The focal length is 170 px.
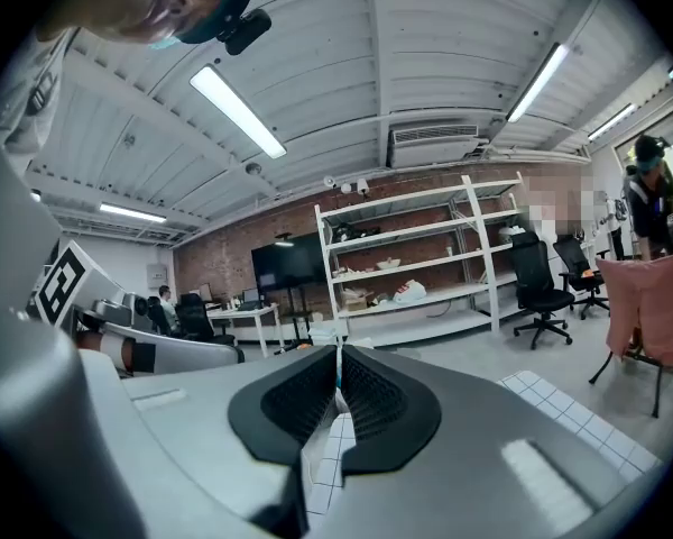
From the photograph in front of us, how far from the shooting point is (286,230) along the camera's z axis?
2903 mm

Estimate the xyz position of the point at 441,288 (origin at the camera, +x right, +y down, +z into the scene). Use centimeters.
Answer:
(151.8, 27.6, 221.9)

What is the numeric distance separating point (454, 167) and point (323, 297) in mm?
3096

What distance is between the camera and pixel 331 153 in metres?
2.255

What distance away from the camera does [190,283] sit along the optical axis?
11.655 feet

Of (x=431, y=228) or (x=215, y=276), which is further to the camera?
(x=215, y=276)

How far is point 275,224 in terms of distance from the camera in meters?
2.962

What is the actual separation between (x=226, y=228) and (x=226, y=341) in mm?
2403

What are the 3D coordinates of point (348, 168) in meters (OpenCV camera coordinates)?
(0.200, -1.764, 2.711)

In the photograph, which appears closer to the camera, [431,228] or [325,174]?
[431,228]

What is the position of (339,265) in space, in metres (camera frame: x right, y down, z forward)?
(0.043, -0.061, 2.633)

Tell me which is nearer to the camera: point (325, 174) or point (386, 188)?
point (386, 188)

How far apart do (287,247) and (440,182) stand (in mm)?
2619

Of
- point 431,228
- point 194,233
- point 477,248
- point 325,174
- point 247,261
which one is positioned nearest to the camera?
point 431,228

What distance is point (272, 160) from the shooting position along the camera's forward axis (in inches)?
84.75

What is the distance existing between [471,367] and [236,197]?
168.34 inches

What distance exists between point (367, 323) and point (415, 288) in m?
0.996

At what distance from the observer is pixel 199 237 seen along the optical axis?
3.474 meters

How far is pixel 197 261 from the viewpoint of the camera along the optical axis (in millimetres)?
3471

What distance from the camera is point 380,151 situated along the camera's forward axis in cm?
210.5

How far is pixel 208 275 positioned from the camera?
337.4cm

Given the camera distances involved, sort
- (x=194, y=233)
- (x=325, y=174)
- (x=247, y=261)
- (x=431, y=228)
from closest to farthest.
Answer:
(x=431, y=228) < (x=325, y=174) < (x=247, y=261) < (x=194, y=233)

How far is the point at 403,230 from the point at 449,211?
1.143 m
